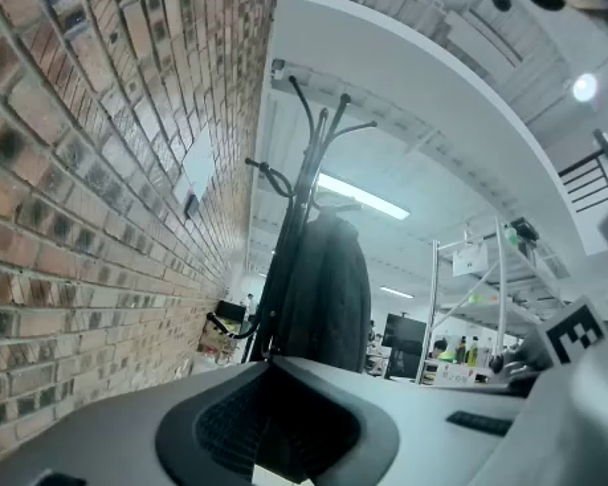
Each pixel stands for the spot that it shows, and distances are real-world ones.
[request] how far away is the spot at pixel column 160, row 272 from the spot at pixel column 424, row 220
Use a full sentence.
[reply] As the crow flies, the spot at pixel column 424, row 220 to the spot at pixel column 160, row 272 is 3.24 m.
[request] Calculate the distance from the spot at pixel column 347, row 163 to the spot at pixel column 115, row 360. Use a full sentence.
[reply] Taking depth into account, the spot at pixel column 347, row 163 and the spot at pixel column 115, row 360 are 2.55 m apart.
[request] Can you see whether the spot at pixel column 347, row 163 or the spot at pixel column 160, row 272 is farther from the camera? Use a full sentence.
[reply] Between the spot at pixel column 347, row 163 and the spot at pixel column 160, row 272, the greater distance from the camera belongs to the spot at pixel column 347, row 163.
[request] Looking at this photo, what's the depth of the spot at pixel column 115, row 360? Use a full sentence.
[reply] Looking through the camera, the spot at pixel column 115, row 360 is about 0.40 m away.
